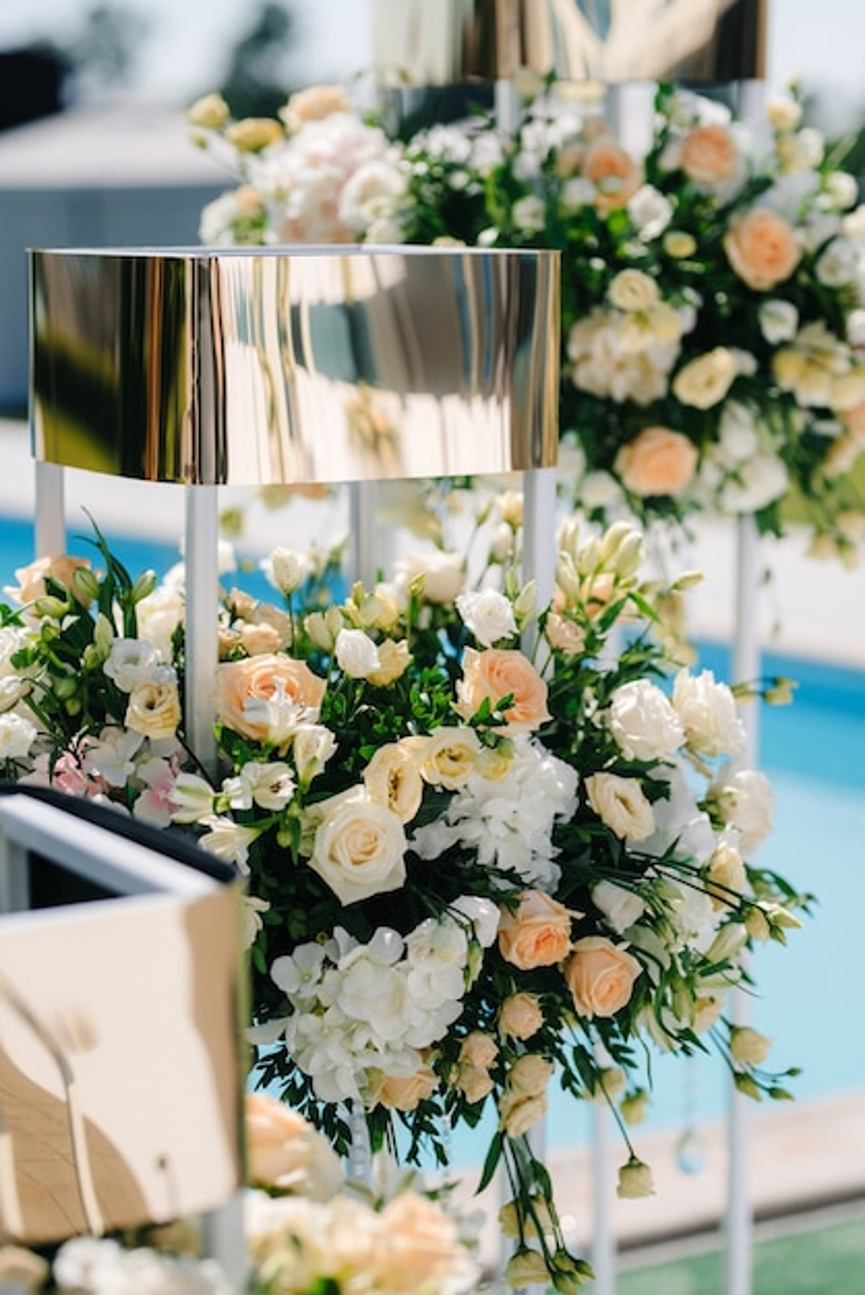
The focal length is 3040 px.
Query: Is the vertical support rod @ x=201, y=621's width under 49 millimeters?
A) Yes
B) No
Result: A
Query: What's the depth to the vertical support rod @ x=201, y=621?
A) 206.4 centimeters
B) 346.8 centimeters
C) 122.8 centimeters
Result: A
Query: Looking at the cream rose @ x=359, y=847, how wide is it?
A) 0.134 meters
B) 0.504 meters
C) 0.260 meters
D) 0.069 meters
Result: D
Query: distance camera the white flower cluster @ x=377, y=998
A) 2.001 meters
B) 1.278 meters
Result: A
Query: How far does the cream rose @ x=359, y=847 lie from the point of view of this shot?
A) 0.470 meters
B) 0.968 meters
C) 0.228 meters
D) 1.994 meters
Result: D
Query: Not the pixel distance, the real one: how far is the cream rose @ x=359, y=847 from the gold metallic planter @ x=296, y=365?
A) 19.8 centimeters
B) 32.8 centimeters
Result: B
